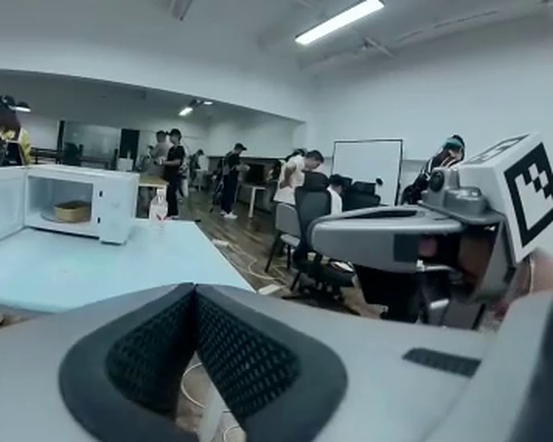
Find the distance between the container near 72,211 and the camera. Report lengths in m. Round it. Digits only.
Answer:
0.7
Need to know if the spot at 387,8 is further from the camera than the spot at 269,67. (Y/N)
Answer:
N
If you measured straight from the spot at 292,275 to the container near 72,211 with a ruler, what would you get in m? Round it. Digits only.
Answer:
2.4
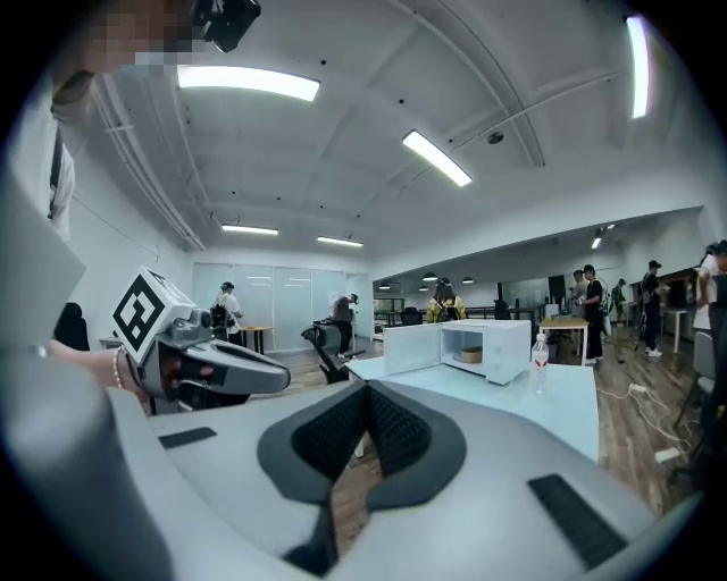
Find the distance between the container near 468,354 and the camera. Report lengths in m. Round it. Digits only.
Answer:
0.8
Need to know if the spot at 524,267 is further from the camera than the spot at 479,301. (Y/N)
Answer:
N
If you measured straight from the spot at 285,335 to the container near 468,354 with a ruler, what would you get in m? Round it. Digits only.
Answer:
4.6
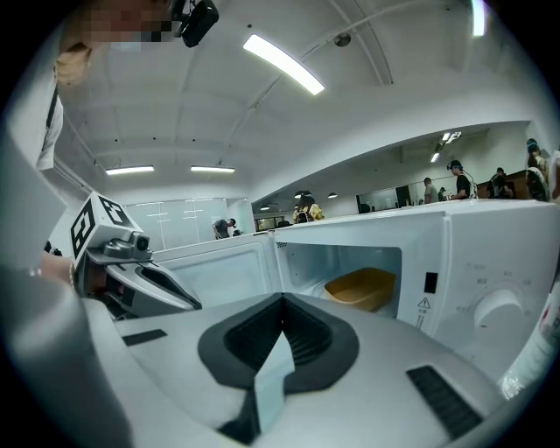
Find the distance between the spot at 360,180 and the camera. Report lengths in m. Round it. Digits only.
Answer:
4.7
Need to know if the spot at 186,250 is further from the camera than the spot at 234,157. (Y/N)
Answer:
N
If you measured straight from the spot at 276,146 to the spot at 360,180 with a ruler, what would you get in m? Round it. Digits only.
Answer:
3.5
